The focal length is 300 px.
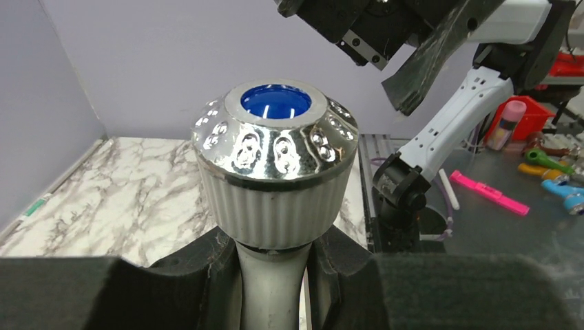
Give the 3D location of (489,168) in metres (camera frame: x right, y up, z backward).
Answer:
(0.475, -0.001, -0.719)

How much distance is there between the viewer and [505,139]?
746 millimetres

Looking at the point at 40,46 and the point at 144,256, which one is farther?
the point at 40,46

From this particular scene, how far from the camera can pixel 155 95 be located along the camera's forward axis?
808mm

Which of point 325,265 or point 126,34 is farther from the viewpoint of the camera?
point 126,34

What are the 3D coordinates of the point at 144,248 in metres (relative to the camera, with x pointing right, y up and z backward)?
(-0.281, -0.151, -0.554)

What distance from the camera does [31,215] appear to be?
0.624 metres

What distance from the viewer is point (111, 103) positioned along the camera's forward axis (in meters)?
0.831

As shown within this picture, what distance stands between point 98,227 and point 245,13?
55.4 centimetres

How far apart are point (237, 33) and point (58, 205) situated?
55.7cm

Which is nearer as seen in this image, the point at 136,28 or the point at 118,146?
the point at 136,28

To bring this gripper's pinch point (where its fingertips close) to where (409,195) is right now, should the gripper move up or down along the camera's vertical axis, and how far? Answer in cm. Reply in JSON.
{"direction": "down", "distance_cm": 2.6}

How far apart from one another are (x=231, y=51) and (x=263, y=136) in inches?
28.96

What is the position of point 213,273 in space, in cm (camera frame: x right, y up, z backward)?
(-1.7, -2.3, -6.4)

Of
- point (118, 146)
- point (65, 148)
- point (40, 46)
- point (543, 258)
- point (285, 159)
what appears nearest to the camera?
point (285, 159)

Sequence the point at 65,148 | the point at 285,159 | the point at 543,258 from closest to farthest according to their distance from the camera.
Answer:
the point at 285,159 < the point at 543,258 < the point at 65,148

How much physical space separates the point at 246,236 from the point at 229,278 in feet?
0.057

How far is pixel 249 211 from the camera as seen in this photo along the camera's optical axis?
2.43 inches

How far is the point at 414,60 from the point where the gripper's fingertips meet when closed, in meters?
0.125

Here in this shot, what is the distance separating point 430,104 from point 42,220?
933mm

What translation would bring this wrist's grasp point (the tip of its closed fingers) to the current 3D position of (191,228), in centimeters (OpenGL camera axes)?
(-19.8, -10.2, -44.3)

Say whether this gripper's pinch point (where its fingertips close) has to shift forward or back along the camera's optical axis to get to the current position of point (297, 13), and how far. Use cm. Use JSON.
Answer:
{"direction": "forward", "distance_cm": 6.5}

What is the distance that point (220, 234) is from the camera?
0.319ft

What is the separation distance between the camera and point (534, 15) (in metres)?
0.383

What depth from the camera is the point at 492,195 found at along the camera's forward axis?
25.05 inches

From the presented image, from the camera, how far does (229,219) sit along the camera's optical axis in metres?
0.067

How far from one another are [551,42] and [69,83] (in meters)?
1.000
